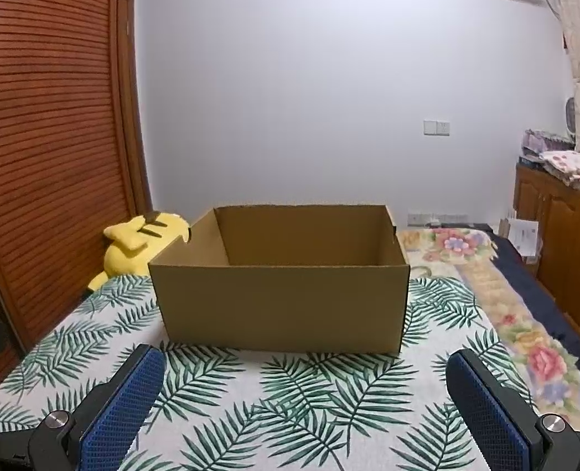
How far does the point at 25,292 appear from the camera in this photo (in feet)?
2.394

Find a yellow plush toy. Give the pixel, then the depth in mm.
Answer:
[136,239], 1082 mm

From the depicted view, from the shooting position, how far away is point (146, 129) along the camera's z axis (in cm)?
216.9

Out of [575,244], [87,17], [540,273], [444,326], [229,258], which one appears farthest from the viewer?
[540,273]

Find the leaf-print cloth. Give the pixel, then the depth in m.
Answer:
[291, 448], 0.275 m

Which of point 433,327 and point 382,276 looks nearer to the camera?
point 382,276

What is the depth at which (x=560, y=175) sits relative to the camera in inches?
52.06

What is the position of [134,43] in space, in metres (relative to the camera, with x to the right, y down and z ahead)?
(-1.097, -1.349, 1.929)

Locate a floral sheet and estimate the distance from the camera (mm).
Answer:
(507, 303), 875 mm

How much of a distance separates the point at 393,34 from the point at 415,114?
0.527 m

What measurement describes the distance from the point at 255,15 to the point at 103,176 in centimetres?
142.2

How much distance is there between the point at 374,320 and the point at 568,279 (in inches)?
63.43

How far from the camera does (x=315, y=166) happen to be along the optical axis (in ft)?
6.948

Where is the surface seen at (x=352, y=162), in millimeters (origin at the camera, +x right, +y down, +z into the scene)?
(385, -460, 2074)

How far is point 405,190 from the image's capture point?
209.1 centimetres

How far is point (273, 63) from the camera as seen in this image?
1911 mm

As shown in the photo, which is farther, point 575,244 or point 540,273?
point 540,273

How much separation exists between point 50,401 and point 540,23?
2823mm

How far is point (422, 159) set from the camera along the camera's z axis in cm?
200.1

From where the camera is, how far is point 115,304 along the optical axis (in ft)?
1.764

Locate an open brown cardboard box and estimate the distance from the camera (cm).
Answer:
(280, 303), 38.1 cm
